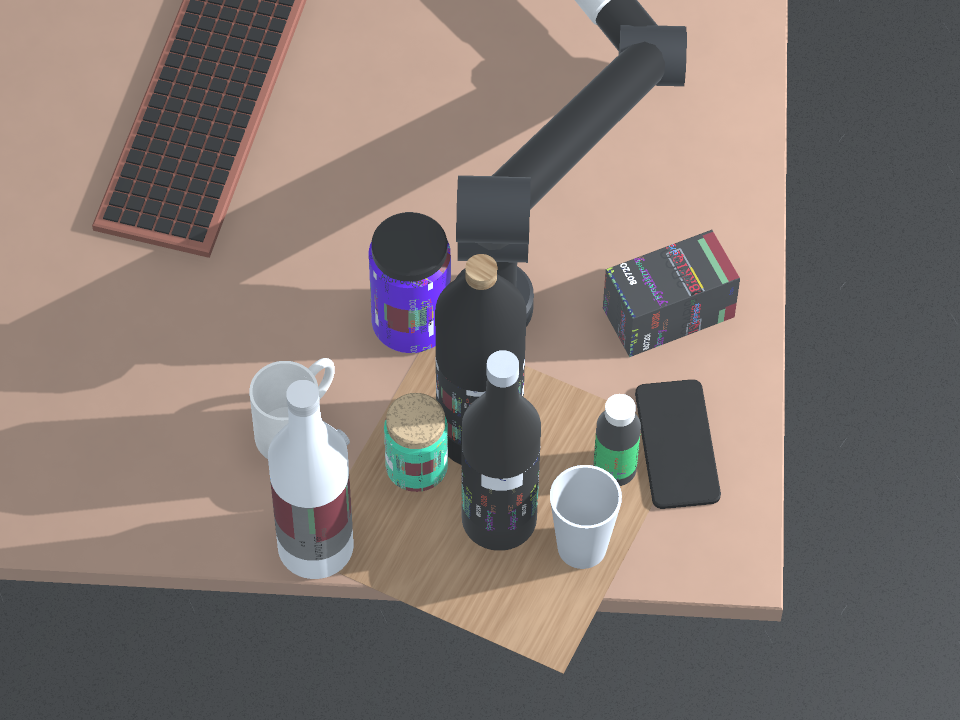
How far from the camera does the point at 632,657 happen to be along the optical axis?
393.5 centimetres

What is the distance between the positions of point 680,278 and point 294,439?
19.66 inches

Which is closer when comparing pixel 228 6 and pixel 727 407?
pixel 727 407

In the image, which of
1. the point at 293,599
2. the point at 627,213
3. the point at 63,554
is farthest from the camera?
the point at 293,599

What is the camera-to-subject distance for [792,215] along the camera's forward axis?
428.2 centimetres

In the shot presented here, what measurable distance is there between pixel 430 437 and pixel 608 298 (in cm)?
28.2

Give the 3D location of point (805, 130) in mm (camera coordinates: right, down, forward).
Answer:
(457, -322, 4356)

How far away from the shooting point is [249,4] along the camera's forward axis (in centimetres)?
343.4

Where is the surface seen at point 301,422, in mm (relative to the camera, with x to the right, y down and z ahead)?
(-165, 58, 2865)

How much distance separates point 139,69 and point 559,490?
735mm

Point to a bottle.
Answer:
(500,460)

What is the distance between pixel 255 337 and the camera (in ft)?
10.604

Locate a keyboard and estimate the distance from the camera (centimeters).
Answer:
(198, 123), 335.1 centimeters

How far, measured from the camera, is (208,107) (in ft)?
11.029

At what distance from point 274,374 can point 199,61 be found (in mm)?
448

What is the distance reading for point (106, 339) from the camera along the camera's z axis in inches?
127.16

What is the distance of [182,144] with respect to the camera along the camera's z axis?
334.0 cm

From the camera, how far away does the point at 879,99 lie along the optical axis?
4.384 meters

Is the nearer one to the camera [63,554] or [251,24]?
[63,554]
